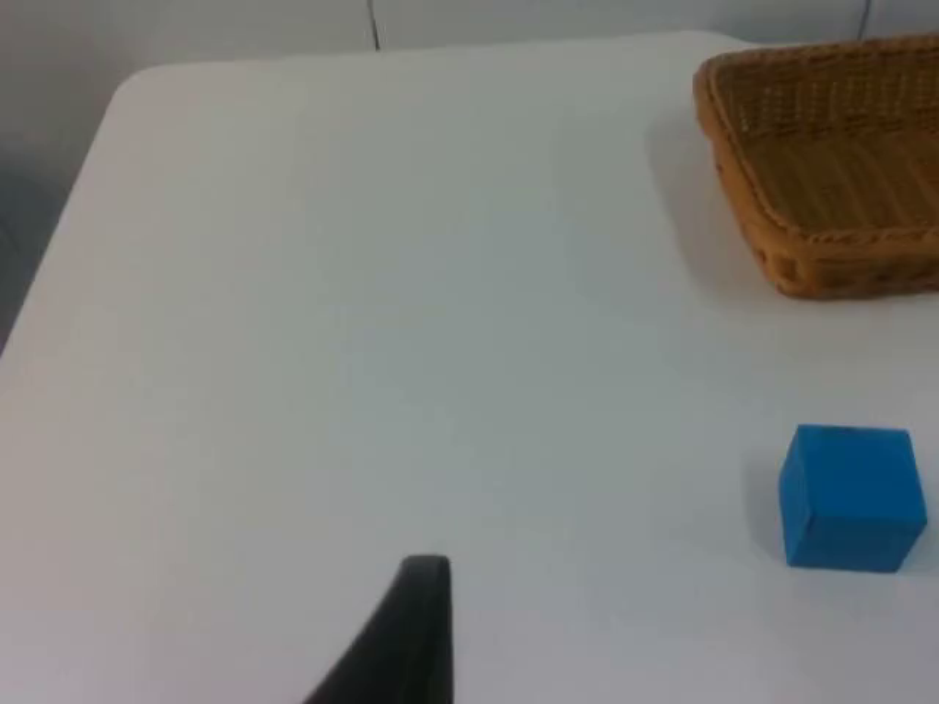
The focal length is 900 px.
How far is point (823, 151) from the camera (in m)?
0.608
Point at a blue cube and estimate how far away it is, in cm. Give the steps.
Location: (851, 497)
Endpoints: (849, 569), (857, 427)
Size in the image = √((857 - 849)² + (569 - 427)²) = 142 px
True size ≈ 6.6 cm
Distance from the camera = focal length · true size / size in the image = 900 · 6.6 / 142 = 41.8 cm
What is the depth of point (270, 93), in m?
0.715
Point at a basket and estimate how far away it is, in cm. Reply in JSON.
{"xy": [822, 264], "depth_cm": 48.2}
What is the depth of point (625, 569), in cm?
43.2
